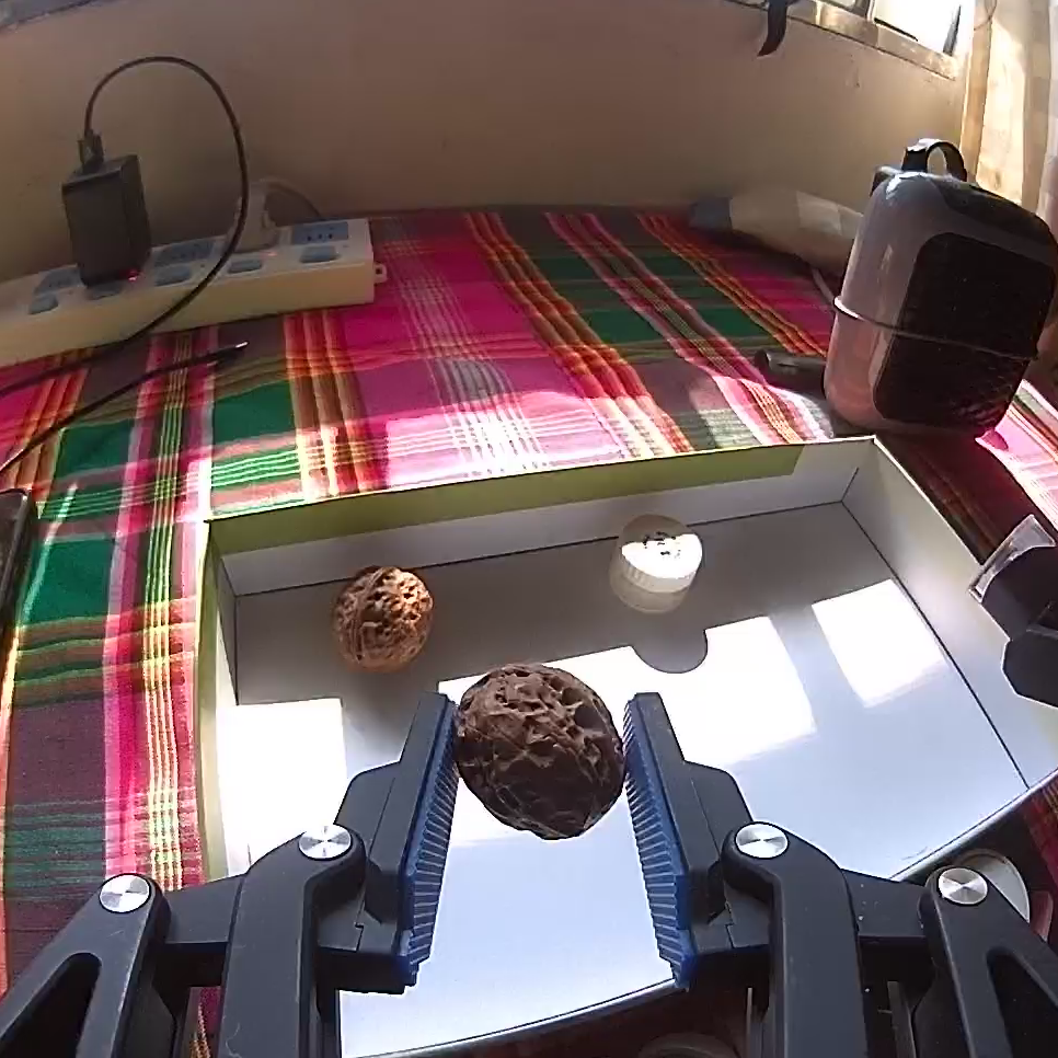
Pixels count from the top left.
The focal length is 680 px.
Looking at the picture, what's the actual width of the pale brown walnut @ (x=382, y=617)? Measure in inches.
1.1 in.
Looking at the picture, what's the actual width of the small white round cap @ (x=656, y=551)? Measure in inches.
1.0 in.
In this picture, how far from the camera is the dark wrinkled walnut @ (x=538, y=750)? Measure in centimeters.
10.2 cm.
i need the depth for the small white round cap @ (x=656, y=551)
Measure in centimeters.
20.8 cm.
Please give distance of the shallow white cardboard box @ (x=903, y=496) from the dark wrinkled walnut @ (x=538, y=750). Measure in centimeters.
19.5 cm.
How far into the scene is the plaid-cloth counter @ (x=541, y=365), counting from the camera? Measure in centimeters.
31.4 cm.
